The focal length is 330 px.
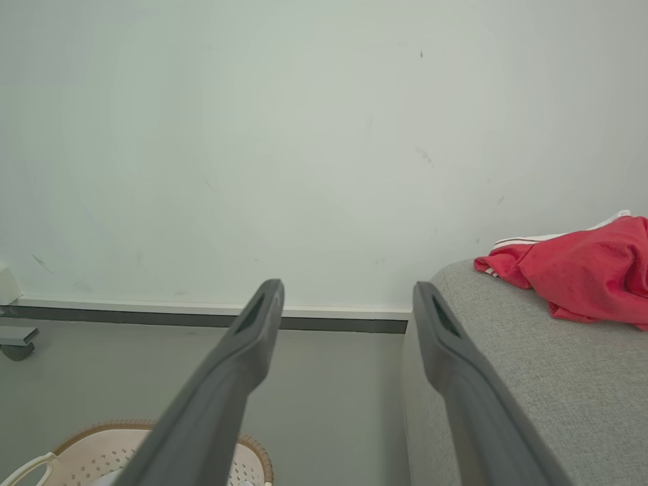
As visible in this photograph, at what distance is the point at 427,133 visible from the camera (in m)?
0.599

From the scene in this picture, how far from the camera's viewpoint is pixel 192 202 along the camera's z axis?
2.352 feet

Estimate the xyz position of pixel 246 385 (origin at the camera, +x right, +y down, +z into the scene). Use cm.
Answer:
(-2.0, 3.6, 8.3)

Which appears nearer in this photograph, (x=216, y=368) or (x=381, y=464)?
(x=216, y=368)

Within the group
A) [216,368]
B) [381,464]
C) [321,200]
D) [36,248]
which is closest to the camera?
[216,368]

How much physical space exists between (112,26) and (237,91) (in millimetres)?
232

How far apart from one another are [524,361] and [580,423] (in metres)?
0.066

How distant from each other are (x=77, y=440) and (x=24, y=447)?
0.276 meters

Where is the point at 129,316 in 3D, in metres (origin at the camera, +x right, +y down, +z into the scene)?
(-0.494, 0.189, 0.863)

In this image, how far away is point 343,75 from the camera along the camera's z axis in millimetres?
580

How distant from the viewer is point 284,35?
569mm

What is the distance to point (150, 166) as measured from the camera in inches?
27.40

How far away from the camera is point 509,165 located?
600mm

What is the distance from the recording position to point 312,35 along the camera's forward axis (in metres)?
0.564

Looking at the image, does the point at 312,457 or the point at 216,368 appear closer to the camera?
the point at 216,368

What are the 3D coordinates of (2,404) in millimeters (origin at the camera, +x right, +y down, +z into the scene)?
(-652, 325, 658)

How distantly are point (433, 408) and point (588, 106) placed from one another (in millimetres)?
581

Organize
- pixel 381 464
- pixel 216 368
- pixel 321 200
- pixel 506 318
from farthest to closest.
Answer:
pixel 321 200 > pixel 381 464 > pixel 506 318 > pixel 216 368

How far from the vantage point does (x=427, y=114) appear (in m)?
0.586

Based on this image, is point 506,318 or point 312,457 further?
point 312,457

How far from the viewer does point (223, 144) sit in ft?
2.158

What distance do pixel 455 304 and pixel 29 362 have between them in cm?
94.3

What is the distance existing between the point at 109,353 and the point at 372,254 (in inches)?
25.63
